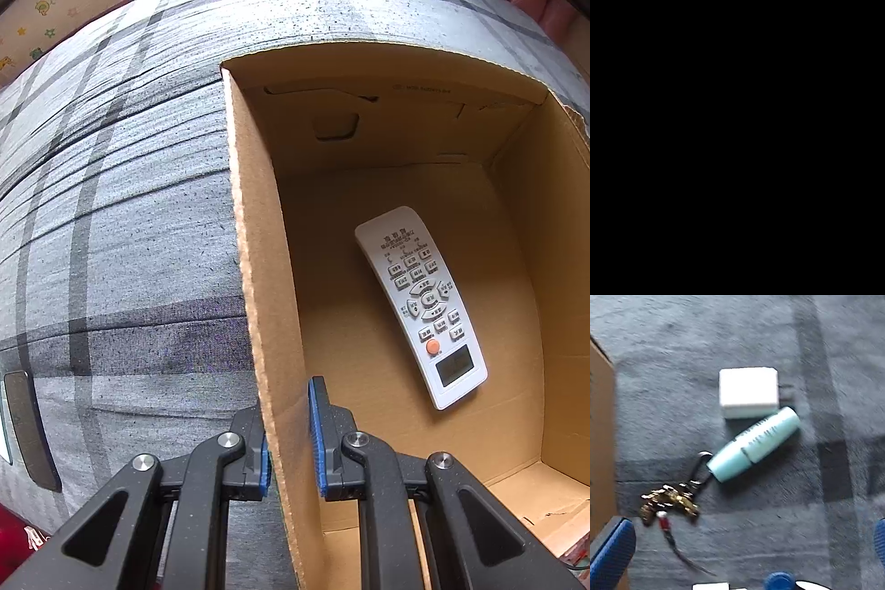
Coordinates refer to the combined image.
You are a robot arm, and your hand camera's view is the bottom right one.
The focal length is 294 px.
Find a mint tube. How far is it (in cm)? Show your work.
Pixel: (755, 444)
Opposite edges: (713, 475), (796, 413)
Size in the image = √((796 − 713)² + (475 − 413)²) = 104 px
Actual size ≈ 8.8 cm
Distance = focal length × actual size / size in the image = 294 × 8.8 / 104 = 24.9 cm
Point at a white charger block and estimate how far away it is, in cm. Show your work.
Pixel: (748, 392)
Opposite edges: (718, 394), (779, 392)
Size in the image = √((779 − 718)² + (394 − 392)²) = 61 px
Actual size ≈ 5.3 cm
Distance = focal length × actual size / size in the image = 294 × 5.3 / 61 = 25.5 cm
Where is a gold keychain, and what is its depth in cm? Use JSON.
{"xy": [670, 501], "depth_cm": 24.9}
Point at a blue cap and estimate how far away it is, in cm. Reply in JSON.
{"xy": [778, 584], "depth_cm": 22.6}
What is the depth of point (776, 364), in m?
0.279
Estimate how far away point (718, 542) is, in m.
0.240
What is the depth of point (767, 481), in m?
0.252
